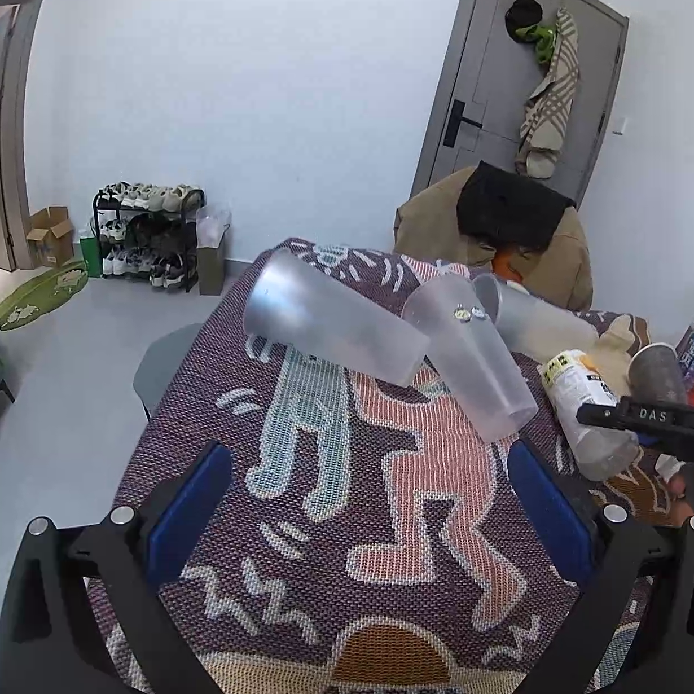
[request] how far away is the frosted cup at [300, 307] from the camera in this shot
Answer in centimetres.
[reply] 27.9cm
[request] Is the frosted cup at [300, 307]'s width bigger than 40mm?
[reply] yes
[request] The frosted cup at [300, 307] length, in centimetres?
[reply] 15.2cm
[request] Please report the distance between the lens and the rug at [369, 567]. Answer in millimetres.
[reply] 183mm
